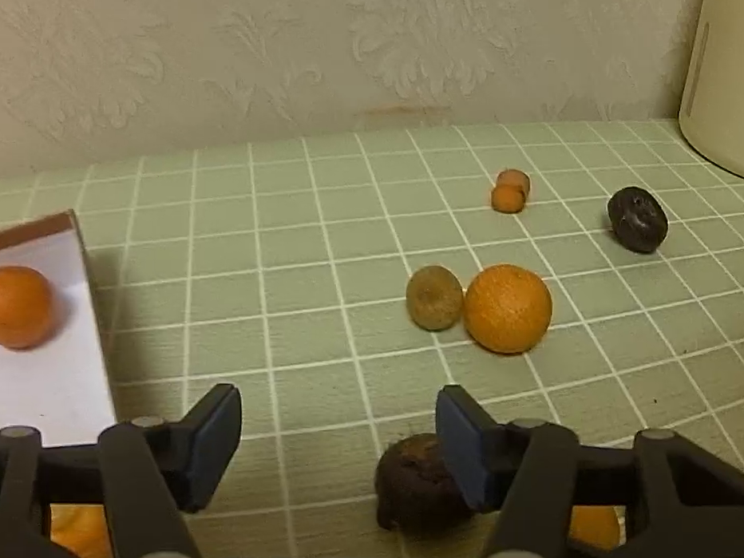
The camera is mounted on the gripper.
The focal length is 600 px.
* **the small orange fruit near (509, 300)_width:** 3.9 centimetres
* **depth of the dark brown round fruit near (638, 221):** 30.6 centimetres
